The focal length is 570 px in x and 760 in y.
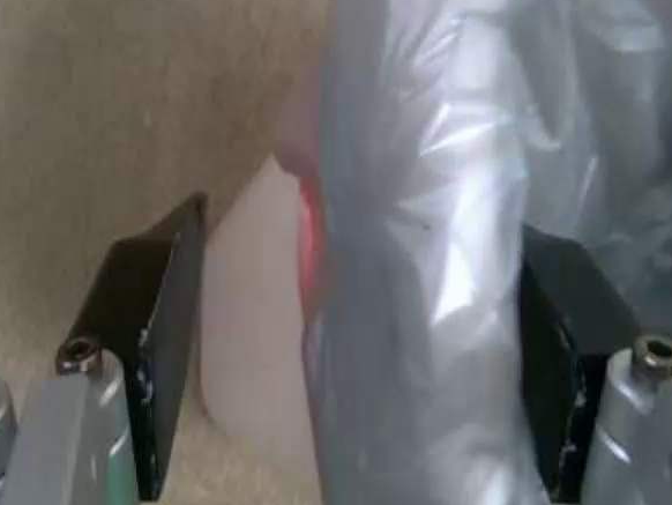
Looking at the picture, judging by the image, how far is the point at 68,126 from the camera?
12.18 inches

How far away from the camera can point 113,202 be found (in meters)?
0.31

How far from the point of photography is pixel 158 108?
33.6cm

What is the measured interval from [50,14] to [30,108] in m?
0.05

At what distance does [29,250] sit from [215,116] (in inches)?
4.97

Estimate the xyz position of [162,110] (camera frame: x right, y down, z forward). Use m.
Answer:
(-0.107, -0.066, 0.336)

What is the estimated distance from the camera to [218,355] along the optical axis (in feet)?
0.97

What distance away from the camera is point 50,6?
0.32 m

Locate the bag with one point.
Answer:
(442, 155)

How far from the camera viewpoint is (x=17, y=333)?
278 millimetres

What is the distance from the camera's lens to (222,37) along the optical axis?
0.36 meters

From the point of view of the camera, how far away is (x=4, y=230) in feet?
0.93

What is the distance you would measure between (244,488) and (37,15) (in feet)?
0.78

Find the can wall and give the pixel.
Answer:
(252, 317)

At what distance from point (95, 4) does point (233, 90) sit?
0.308 ft

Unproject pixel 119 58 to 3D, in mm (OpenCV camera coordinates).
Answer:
(-133, -89, 331)
